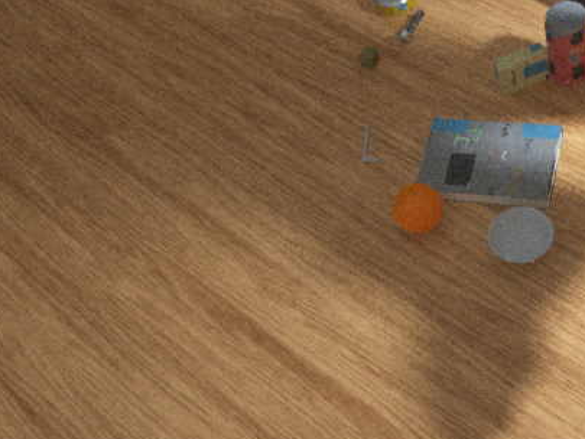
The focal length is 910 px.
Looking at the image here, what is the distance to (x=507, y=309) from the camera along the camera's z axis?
1355mm

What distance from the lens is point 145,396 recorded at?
146.8cm

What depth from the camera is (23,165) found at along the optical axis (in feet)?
6.03

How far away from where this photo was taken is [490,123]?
152.0 cm

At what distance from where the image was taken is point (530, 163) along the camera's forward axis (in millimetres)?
1451

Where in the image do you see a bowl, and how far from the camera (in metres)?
(520, 234), 1.413 metres

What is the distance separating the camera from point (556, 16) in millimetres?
1448

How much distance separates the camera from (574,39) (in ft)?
4.73

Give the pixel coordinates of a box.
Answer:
[522, 68]

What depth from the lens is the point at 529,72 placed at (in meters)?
1.54
